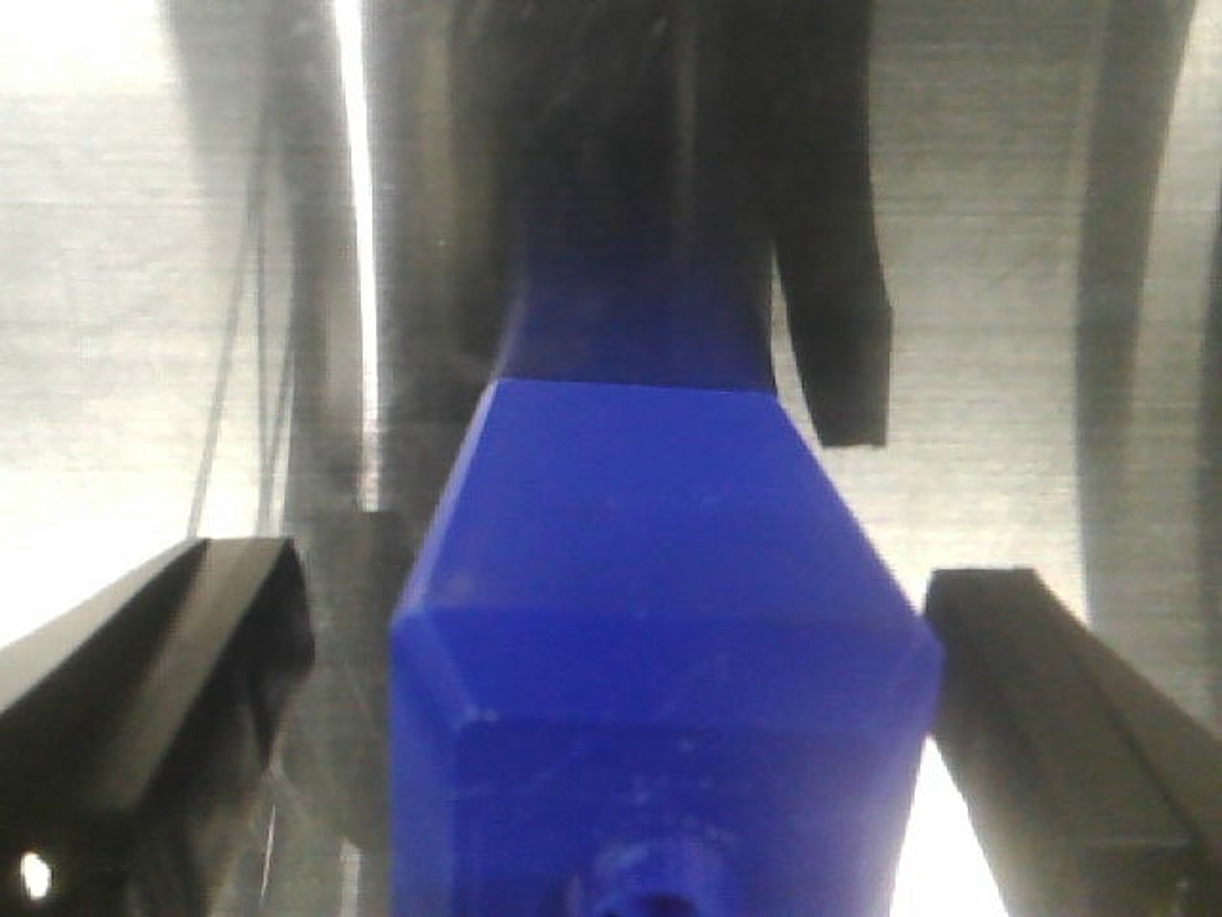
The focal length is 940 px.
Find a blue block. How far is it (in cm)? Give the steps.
Position in the image: (663, 667)
Edge pixels: (392, 647), (936, 647)
Apparent span = 936 − 392 = 544 px
True span ≈ 4.4 cm
Distance = focal length × true span ÷ apparent span = 940 × 4.4 ÷ 544 = 7.6 cm
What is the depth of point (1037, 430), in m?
0.140
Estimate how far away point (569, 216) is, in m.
0.129
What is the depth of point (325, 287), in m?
0.136
